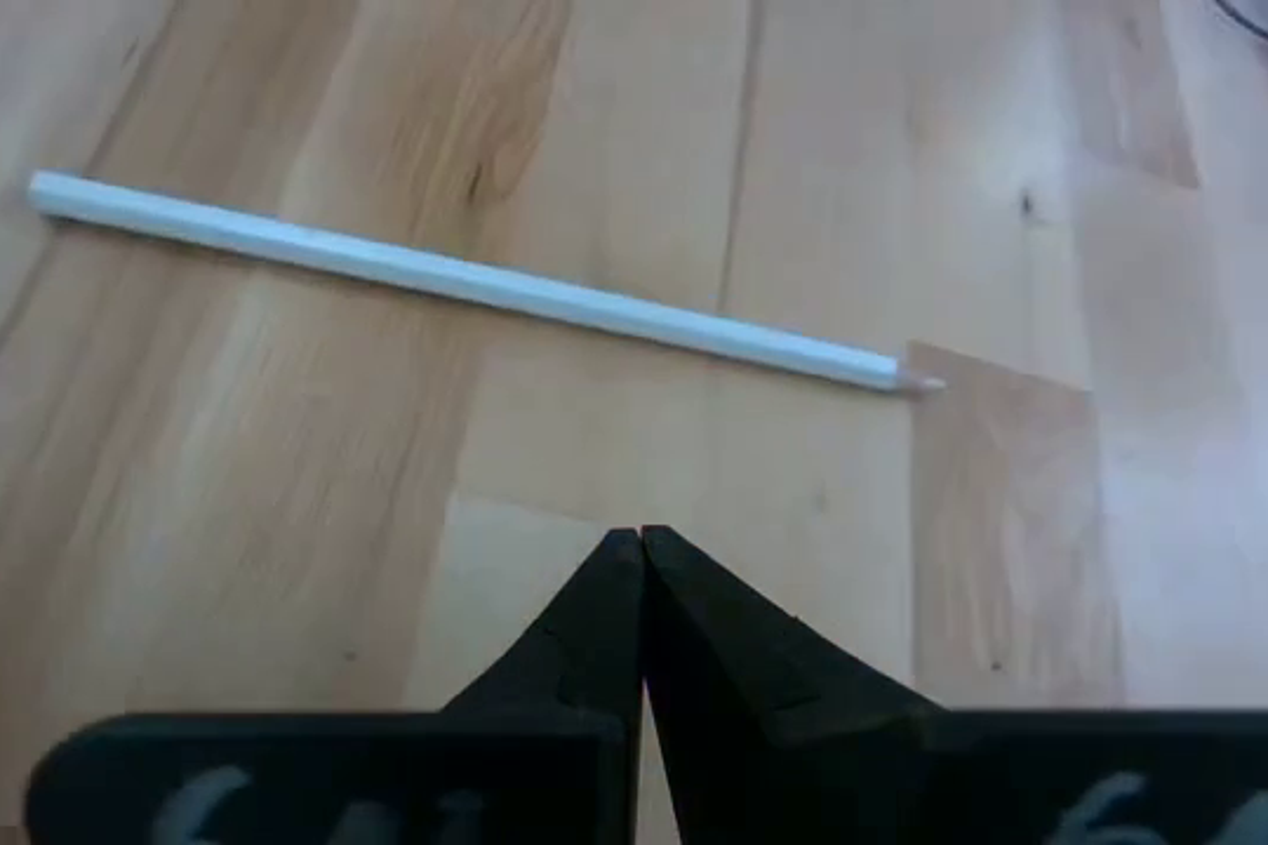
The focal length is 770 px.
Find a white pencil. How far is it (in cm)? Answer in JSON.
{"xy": [78, 198], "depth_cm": 13.2}
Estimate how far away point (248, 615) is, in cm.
11.6
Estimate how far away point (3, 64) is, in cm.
14.1
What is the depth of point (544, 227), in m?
0.154
